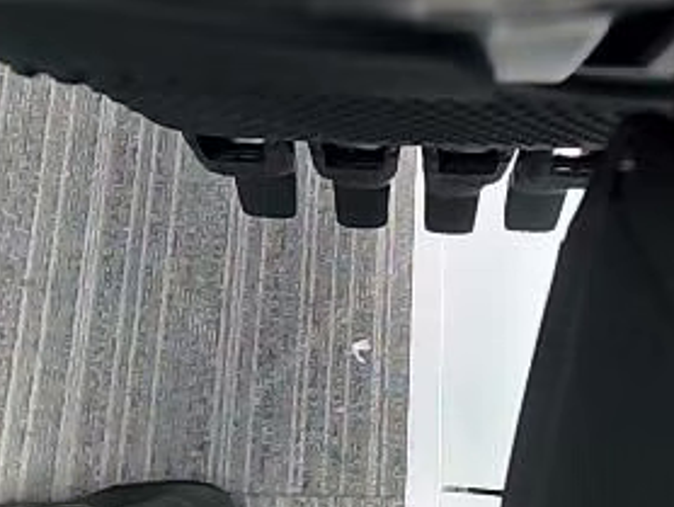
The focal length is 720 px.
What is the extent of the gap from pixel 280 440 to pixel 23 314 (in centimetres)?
22.9

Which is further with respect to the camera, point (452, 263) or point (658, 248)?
point (452, 263)

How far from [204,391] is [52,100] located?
0.913 feet

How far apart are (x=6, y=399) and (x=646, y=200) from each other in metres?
0.620

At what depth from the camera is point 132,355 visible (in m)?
0.609

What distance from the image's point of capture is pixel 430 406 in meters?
0.570

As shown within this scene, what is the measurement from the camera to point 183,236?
63.8cm

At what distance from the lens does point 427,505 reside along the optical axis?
555 millimetres

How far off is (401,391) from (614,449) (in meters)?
0.592

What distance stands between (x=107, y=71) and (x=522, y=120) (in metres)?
0.040

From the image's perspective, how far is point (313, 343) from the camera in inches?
24.84

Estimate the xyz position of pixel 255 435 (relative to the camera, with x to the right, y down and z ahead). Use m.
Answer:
(-0.067, 0.152, 0.608)

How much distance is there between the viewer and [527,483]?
6.2cm

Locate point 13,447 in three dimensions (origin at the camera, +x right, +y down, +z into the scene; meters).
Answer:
(-0.248, 0.151, 0.583)

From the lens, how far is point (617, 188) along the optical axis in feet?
0.177

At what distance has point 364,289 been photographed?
25.46 inches

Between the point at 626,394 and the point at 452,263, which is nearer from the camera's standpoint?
the point at 626,394

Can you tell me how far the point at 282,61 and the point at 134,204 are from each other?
602mm

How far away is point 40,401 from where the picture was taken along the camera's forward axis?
0.594 meters

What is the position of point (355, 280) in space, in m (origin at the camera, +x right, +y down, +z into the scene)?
(0.017, 0.024, 0.648)
